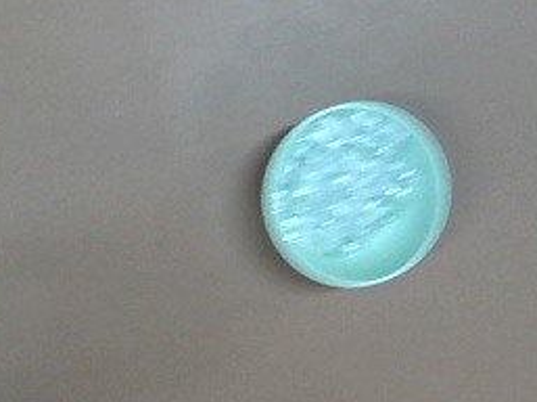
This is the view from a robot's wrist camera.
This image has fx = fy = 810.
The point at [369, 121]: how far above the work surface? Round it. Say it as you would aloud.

Four centimetres

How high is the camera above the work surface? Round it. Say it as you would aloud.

Sixty-three centimetres

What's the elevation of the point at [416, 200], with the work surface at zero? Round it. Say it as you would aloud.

Three centimetres

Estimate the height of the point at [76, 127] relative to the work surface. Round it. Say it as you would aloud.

Zero centimetres

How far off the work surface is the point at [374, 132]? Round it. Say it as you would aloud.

Three centimetres

